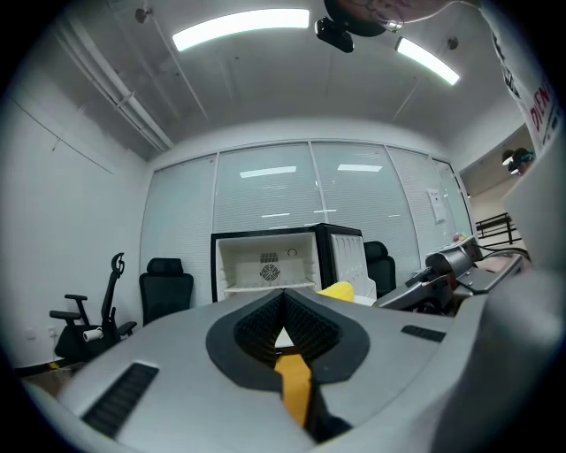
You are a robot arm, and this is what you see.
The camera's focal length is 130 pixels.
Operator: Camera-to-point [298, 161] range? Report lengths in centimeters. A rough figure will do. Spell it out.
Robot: one hundred thirty-five centimetres
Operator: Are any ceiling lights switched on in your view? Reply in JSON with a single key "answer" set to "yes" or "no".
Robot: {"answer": "yes"}
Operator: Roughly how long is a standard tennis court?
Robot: A standard tennis court is about 23.8 metres long.
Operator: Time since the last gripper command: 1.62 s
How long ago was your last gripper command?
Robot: 1.62 s
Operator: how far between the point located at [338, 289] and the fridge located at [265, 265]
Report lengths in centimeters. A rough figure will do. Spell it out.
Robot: forty-eight centimetres
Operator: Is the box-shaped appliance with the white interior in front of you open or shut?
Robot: Open
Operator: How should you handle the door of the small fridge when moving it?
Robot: Hold it by its edge and swing it gently along its hinge without forcing it.
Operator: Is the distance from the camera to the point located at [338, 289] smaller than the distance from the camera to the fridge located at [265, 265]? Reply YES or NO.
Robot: YES
